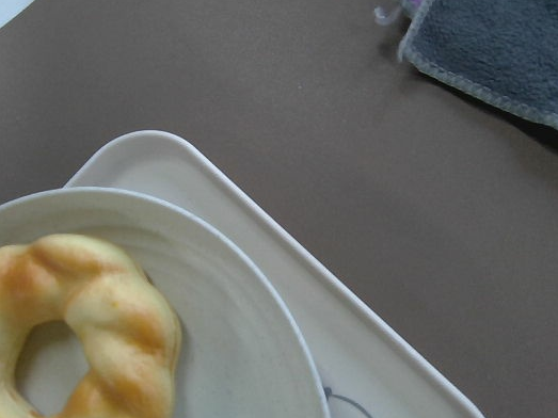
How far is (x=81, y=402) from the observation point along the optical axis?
0.182 metres

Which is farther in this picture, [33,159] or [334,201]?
[33,159]

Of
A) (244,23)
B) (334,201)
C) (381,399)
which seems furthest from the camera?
(244,23)

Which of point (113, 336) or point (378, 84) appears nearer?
point (113, 336)

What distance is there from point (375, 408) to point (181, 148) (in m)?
0.143

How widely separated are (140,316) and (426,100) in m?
0.154

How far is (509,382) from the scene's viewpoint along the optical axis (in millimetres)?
194

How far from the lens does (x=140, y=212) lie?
201 mm

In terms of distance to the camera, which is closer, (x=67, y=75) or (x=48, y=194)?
(x=48, y=194)

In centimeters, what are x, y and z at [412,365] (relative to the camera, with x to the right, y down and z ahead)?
(5.4, 6.3, 19.9)

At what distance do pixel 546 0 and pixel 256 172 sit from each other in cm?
15.0

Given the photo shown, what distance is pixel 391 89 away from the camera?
0.748 ft

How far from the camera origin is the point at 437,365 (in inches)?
7.85

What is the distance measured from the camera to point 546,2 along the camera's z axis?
8.41 inches

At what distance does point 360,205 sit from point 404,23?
0.090 metres

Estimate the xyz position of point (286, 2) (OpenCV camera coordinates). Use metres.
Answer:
(0.004, -0.104, 0.247)

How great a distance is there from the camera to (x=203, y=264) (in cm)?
20.3

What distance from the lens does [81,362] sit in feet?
0.694

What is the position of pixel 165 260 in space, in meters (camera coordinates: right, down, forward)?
(-0.047, 0.022, 0.207)

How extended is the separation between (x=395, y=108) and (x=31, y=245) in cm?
16.4

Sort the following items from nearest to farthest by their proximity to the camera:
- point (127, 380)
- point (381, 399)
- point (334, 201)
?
1. point (127, 380)
2. point (381, 399)
3. point (334, 201)

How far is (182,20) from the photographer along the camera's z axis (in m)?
0.256

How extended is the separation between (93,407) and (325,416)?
0.085 metres
